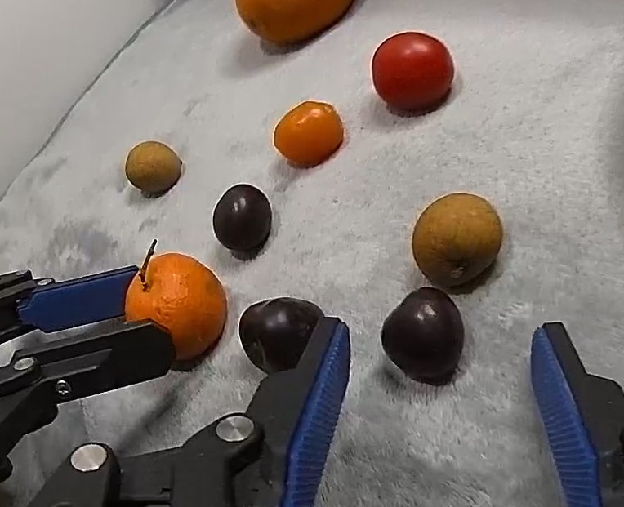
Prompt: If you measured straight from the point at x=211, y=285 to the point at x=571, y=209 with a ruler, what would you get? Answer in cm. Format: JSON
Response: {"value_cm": 11.9}

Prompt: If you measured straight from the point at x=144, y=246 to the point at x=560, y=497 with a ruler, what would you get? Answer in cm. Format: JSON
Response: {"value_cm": 19.8}

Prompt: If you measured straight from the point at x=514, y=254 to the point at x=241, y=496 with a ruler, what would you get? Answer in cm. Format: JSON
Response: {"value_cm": 10.5}

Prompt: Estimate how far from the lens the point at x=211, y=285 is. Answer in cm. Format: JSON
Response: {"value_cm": 17.0}

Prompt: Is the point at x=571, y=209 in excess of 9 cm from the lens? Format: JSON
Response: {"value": true}

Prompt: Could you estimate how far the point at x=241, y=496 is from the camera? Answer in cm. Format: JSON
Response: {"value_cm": 7.3}

